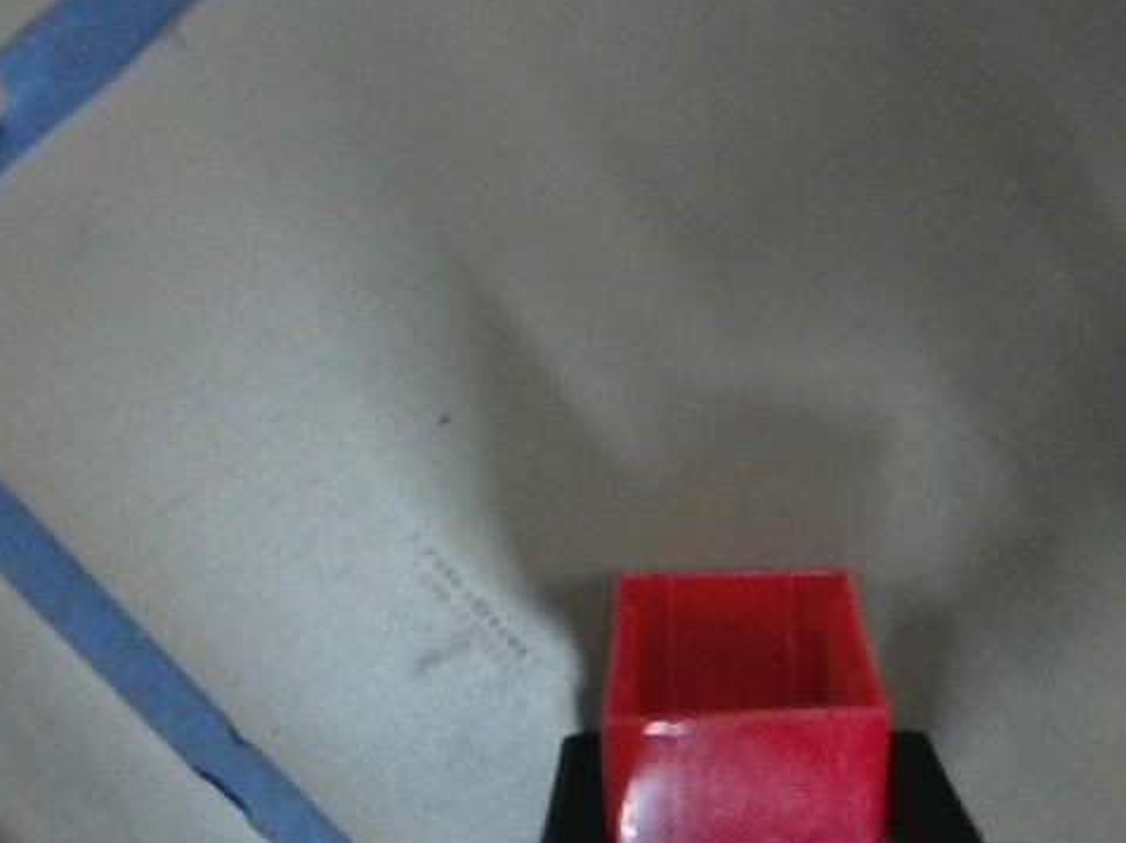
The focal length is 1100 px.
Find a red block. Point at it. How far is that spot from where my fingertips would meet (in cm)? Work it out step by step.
Where the fingertips would meet: pixel (744, 799), depth: about 16.0 cm
Red block: pixel (744, 716), depth: about 12.1 cm
Ahead = object depth - fingertip depth = 12.1 - 16.0 = -3.9 cm
Right of the fingertips: about -0.3 cm
Down from the fingertips: about -2.3 cm
Distance = sqrt(ahead^2 + right^2 + down^2) = sqrt((-3.9)^2 + (-0.3)^2 + (-2.3)^2) = 4.5 cm
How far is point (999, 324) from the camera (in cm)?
13.4
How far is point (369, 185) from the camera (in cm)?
12.8
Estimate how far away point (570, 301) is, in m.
0.13
